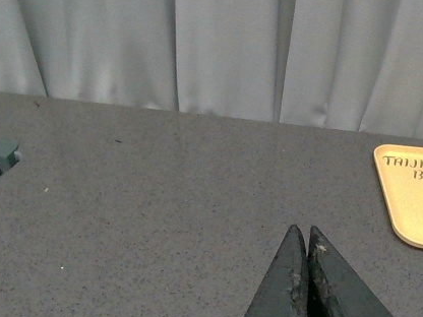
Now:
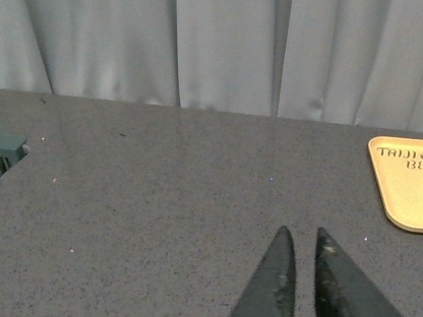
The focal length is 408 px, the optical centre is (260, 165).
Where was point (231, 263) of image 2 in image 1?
[230, 282]
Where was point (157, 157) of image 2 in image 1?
[154, 166]
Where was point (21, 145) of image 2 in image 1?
[13, 152]
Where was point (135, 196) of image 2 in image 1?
[130, 208]
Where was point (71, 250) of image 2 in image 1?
[62, 267]
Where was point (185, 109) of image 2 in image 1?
[184, 113]
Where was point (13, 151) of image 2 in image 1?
[5, 158]
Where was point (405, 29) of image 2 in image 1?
[413, 34]
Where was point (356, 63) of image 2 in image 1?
[361, 68]
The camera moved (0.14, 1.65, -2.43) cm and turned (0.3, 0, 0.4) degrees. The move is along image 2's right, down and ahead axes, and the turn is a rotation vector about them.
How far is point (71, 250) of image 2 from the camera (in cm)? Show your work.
In image 1: (62, 267)
Lens distortion: small
Without the rotation = (62, 267) rotated by (-0.3, 0, -0.4) degrees = (62, 271)
Parallax in y = 271 - 250 = 21 px
Pixels from centre = 271 - 165 = 106 px
Depth = (focal length * move down - pixels from centre * move ahead) / parallax = (408 * 1.65 - 106 * (-2.43)) / 21 = (673.2 - (-257.58)) / 21 = 930.78 / 21 = 44.3 cm
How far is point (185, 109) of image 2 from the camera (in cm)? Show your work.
In image 1: (184, 113)
Lens distortion: small
Without the rotation = (184, 113) rotated by (-0.3, 0, -0.4) degrees = (184, 116)
Parallax in y = 116 - 109 = 7 px, too small to triangulate
Depth: about 77.1 cm
